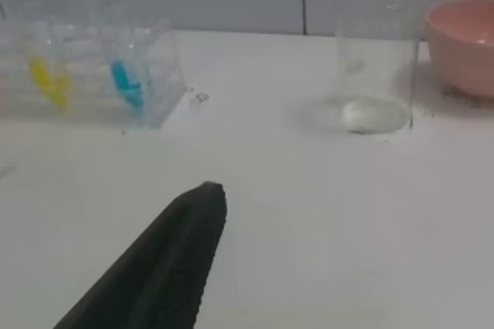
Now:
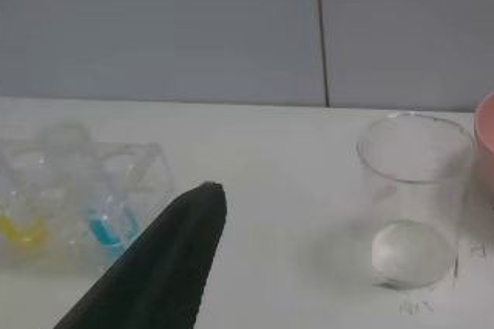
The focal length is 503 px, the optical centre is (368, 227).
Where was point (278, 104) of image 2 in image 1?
[263, 31]
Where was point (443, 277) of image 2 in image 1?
[401, 127]
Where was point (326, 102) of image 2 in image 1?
[304, 30]
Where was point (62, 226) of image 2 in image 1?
[82, 90]
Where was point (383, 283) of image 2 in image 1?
[352, 130]
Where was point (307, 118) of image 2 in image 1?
[288, 39]
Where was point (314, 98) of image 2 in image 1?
[293, 25]
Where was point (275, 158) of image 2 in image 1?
[261, 61]
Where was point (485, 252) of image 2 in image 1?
[434, 116]
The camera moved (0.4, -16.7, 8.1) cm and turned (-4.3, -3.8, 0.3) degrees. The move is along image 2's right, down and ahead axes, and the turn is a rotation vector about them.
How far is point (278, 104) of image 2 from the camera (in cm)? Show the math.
In image 1: (263, 31)
Lens distortion: small
Corrected for the turn = (263, 31) rotated by (4.3, 3.8, -0.3) degrees = (293, -11)
Parallax in y = -11 - 104 = -115 px
Pixels from centre = -11 - 227 = -238 px
Depth = (focal length * move down - pixels from centre * move ahead) / parallax = (503 * (-16.7) - (-238) * 8.1) / (-115) = (-8400.1 - (-1927.8)) / (-115) = -6472.3 / (-115) = 56.3 cm
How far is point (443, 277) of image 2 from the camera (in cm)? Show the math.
In image 1: (401, 127)
Lens distortion: small
Corrected for the turn = (401, 127) rotated by (4.3, 3.8, -0.3) degrees = (435, 86)
Parallax in y = 86 - 277 = -191 px
Pixels from centre = 86 - 227 = -141 px
Depth = (focal length * move down - pixels from centre * move ahead) / parallax = (503 * (-16.7) - (-141) * 8.1) / (-191) = (-8400.1 - (-1142.1)) / (-191) = -7258 / (-191) = 38.0 cm
